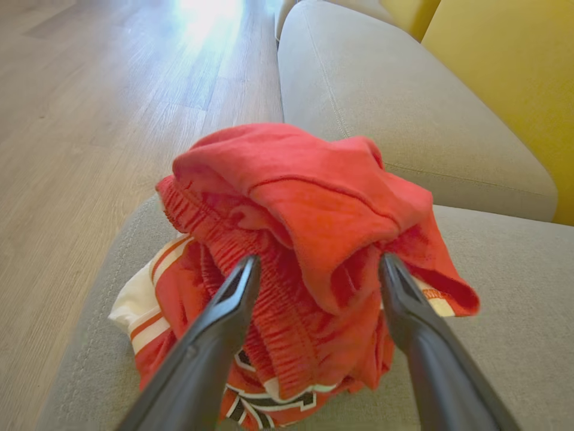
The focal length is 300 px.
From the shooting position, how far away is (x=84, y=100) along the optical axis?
94.2cm

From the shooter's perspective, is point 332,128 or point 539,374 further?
point 332,128

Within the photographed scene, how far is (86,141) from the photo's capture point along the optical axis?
82.1 cm

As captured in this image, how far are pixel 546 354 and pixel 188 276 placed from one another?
292mm

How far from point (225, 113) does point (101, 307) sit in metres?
0.95

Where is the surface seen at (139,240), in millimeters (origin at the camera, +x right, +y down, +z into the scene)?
(-130, 23, 275)

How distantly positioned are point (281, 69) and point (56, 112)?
71.7cm

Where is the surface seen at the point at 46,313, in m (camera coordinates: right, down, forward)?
(-0.396, 0.161, 0.516)

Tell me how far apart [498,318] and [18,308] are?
0.68 metres

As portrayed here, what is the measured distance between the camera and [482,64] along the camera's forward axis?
0.86 meters

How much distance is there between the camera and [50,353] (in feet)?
1.57

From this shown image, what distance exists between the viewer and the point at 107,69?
3.604 ft

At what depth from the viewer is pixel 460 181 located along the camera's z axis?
0.48 meters

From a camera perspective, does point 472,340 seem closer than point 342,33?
Yes

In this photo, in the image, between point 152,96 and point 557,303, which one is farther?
point 152,96

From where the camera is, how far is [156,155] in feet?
2.76

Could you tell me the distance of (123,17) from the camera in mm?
1460

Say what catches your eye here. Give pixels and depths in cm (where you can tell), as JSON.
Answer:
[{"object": "seat", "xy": [562, 311], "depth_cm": 26.6}, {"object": "red clothing", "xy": [304, 198]}]
